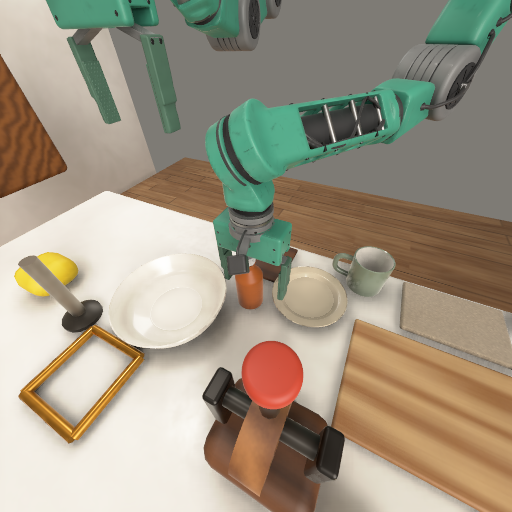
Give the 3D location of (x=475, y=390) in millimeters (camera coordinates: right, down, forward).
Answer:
(325, 199, 345)

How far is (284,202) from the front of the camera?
212.5cm

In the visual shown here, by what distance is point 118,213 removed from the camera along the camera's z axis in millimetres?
724

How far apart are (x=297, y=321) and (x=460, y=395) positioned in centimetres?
25.4

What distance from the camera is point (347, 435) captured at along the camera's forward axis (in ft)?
1.02

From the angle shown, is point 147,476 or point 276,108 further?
point 147,476

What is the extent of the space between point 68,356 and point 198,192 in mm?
2072

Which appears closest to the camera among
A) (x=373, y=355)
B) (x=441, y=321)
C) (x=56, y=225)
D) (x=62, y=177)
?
(x=373, y=355)

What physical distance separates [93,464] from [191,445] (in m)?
0.13

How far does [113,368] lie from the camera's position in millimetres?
390

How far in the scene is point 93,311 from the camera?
0.45 metres

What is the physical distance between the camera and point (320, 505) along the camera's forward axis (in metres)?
0.27

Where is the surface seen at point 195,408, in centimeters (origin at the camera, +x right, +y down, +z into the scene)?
(-9.0, 22.7, 34.6)

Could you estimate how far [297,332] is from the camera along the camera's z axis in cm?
42.8

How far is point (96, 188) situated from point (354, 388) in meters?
2.49

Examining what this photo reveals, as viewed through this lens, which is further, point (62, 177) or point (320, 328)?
point (62, 177)

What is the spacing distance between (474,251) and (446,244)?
166 millimetres

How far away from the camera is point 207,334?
42.9 cm

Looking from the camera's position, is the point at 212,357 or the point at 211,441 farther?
the point at 212,357

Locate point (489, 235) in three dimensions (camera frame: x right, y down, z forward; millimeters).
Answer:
(1737, -152, 1731)

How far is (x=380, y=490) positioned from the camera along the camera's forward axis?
11.04 inches

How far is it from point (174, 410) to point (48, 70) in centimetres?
232.2

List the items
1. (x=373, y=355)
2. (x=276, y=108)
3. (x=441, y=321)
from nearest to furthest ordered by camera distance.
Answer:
(x=276, y=108) → (x=373, y=355) → (x=441, y=321)
